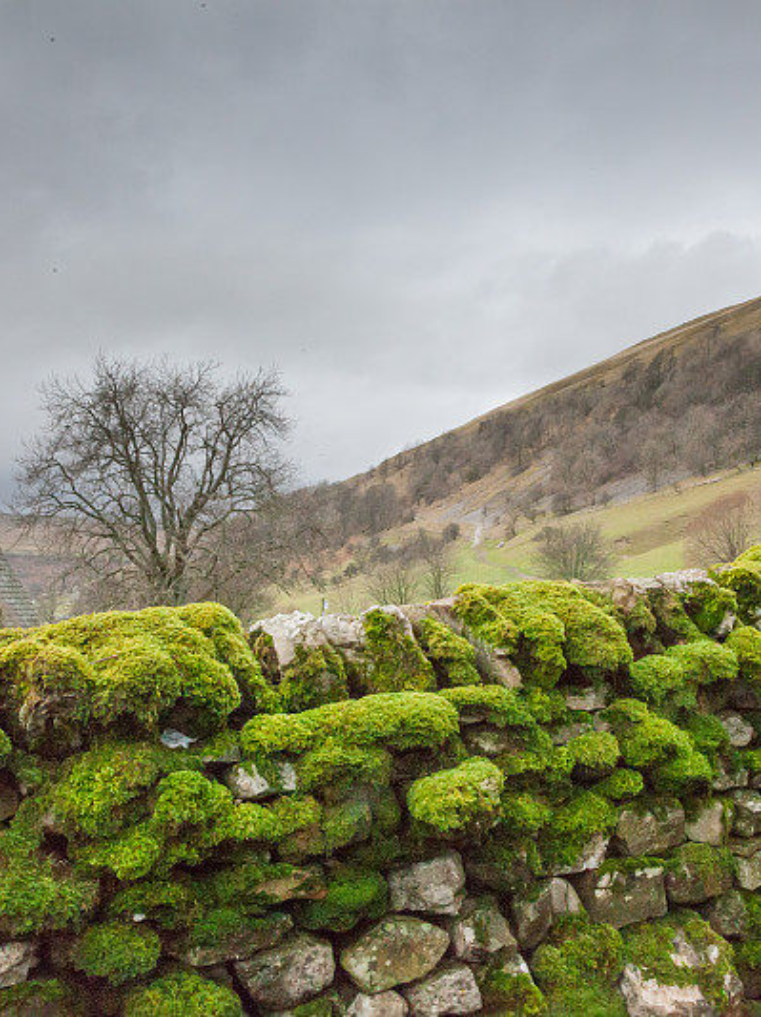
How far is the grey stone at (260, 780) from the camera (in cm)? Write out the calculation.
Edges: (224, 777), (298, 780)
Actual size: about 30.1 cm
Size in pixels = sqrt((298 - 224)^2 + (780 - 777)^2) = 74 px
Focal length: about 770 px
Distance = focal length * actual size / size in pixels = 770 * 30.1 / 74 = 313.2 cm
